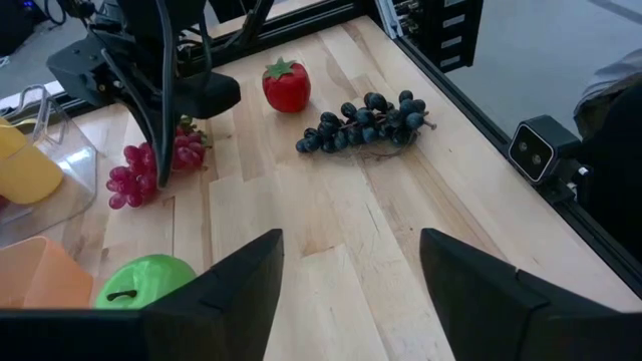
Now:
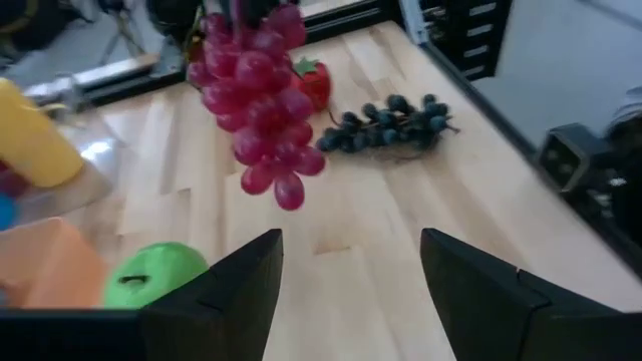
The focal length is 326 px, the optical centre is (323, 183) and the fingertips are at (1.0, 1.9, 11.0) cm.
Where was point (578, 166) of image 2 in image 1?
[550, 157]
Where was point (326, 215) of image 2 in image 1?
[310, 216]
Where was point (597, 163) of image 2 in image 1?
[565, 154]
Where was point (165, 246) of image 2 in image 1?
[150, 259]
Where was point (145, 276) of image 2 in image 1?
[133, 291]
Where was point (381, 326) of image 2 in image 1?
[369, 322]
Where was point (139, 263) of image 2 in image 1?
[126, 277]
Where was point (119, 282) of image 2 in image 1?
[108, 298]
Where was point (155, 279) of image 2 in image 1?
[143, 294]
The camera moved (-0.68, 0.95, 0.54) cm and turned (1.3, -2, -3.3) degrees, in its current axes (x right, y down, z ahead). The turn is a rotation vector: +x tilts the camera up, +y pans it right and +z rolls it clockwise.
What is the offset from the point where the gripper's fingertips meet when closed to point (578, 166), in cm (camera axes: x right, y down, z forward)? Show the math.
In image 1: (550, 157)
Lens distortion: small
Corrected for the turn = (550, 157) rotated by (-1.3, 2, 3.3) degrees = (568, 178)
Shift in y = 178 - 166 = 12 px
Pixels from centre = 178 - 183 = -5 px
Depth = (focal length * move down - pixels from centre * move ahead) / shift = (326 * 0.95 - (-5) * 0.54) / 12 = (309.7 - (-2.7)) / 12 = 312.4 / 12 = 26.0 cm
Right of the camera ~ 20.6 cm
Down from the camera ~ -1.3 cm
Offset = (right, down, depth) - fingertips = (20.6, -1.3, 26.0) - (1.0, 1.9, 11.0) = (19.6, -3.2, 15.0) cm
Between the fingers? no
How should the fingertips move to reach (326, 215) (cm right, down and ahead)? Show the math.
In image 1: (310, 216)
Lens distortion: small
Corrected for the turn = (310, 216) rotated by (-1.3, 2, 3.3) degrees = (319, 223)
Shift in y = 223 - 215 = 8 px, too small to triangulate
Estimated depth ~ 33.3 cm
Right of the camera = (x - centre x) * depth / focal length = (326 - 323) * 33.3 / 326 = 0.3 cm
Down from the camera = (y - centre y) * depth / focal length = (215 - 183) * 33.3 / 326 = 3.3 cm
Offset = (right, down, depth) - fingertips = (0.3, 3.3, 33.3) - (1.0, 1.9, 11.0) = (-0.7, 1.4, 22.3) cm
Between the fingers? no
